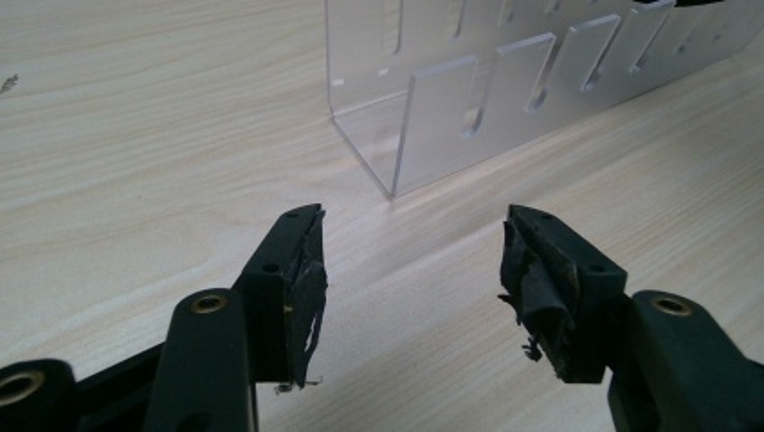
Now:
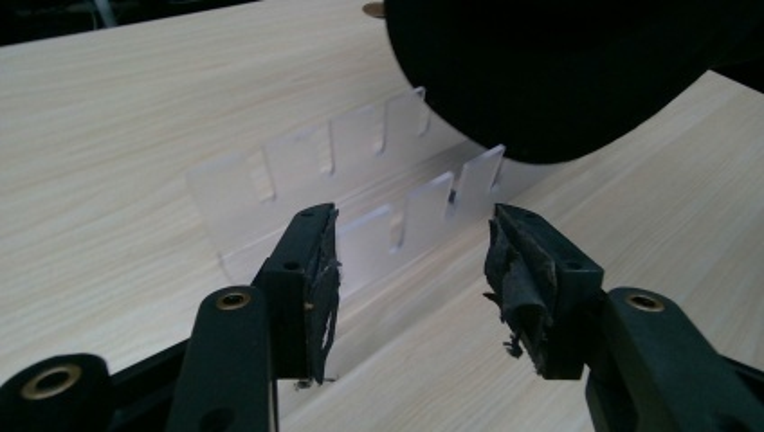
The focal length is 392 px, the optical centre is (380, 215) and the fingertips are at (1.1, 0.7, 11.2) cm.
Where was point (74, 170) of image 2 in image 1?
[181, 27]
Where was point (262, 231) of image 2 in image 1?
[386, 88]
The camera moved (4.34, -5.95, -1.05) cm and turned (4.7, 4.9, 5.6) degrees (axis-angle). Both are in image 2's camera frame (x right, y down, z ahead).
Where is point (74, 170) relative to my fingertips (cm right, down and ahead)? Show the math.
In image 1: (181, 27)
Lens distortion: small
Corrected for the turn = (181, 27) rotated by (-4.7, -4.9, -5.6) degrees = (128, 79)
Disparity in y = 79 - 170 = -91 px
Pixels from centre = 79 - 215 = -136 px
Depth = (focal length · move down - pixels from centre · move ahead) / disparity = (392 · (-5.95) - (-136) · (-1.05)) / (-91) = (-2332.4 - 142.8) / (-91) = -2475.2 / (-91) = 27.2 cm
Right of the camera ≈ -21.5 cm
Down from the camera ≈ -3.2 cm
From the fingertips = (right, down, depth) - fingertips = (-21.5, -3.2, 27.2) - (1.1, 0.7, 11.2) = (-22.6, -3.9, 16.0) cm
Between the fingers? no
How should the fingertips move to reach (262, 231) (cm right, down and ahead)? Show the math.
In image 1: (386, 88)
Lens distortion: small
Corrected for the turn = (386, 88) rotated by (-4.7, -4.9, -5.6) degrees = (342, 124)
Disparity in y = 124 - 231 = -107 px
Pixels from centre = 124 - 215 = -91 px
Depth = (focal length · move down - pixels from centre · move ahead) / disparity = (392 · (-5.95) - (-91) · (-1.05)) / (-107) = (-2332.4 - 95.55) / (-107) = -2427.95 / (-107) = 22.7 cm
Right of the camera = (x - centre x) · depth / focal length = (262 - 380) · 22.7 / 392 = -6.8 cm
Down from the camera = (y - centre y) · depth / focal length = (231 - 215) · 22.7 / 392 = 0.9 cm
From the fingertips = (right, down, depth) - fingertips = (-6.8, 0.9, 22.7) - (1.1, 0.7, 11.2) = (-7.9, 0.2, 11.5) cm
Between the fingers? no
